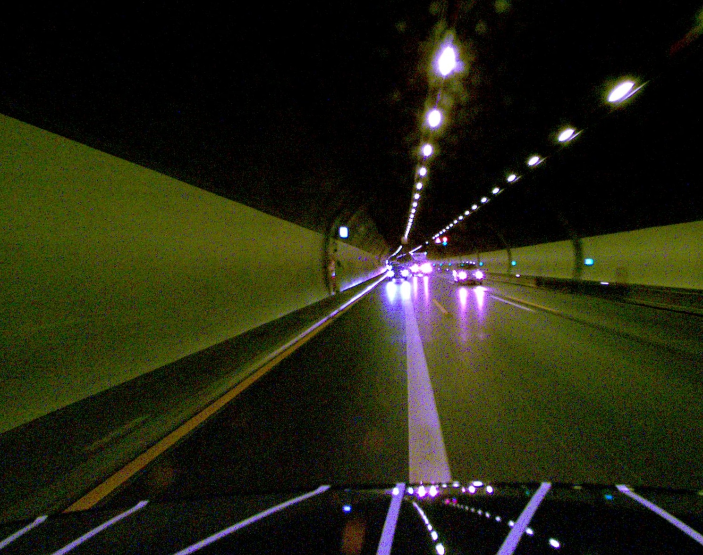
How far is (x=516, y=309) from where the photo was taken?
13540mm

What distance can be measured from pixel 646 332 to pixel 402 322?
6.14 m

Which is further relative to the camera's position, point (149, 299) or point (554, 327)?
point (554, 327)

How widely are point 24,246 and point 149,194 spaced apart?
221cm

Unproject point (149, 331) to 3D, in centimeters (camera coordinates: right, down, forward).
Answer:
(-295, 81, 688)

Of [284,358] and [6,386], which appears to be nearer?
[6,386]

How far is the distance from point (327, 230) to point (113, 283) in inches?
586

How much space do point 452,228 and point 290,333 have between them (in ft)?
210

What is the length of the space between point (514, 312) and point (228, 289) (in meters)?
8.12

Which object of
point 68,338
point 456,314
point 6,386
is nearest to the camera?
point 6,386

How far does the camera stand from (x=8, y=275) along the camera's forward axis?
15.7 feet

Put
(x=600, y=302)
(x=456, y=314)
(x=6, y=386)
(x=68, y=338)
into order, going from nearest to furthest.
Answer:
(x=6, y=386) → (x=68, y=338) → (x=456, y=314) → (x=600, y=302)

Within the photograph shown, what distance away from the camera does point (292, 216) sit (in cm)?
1459

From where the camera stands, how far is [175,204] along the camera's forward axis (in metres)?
7.66

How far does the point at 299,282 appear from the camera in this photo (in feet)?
53.3

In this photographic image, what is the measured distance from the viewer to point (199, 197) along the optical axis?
839cm

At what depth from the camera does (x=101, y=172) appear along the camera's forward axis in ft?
19.2

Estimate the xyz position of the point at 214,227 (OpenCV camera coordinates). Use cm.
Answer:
(-275, -106, 932)

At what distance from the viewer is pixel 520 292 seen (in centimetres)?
2009

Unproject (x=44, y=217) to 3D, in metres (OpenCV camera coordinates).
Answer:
(-3.31, -0.66, 5.16)

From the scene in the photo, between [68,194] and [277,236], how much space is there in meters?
8.25

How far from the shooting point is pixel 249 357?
26.3ft
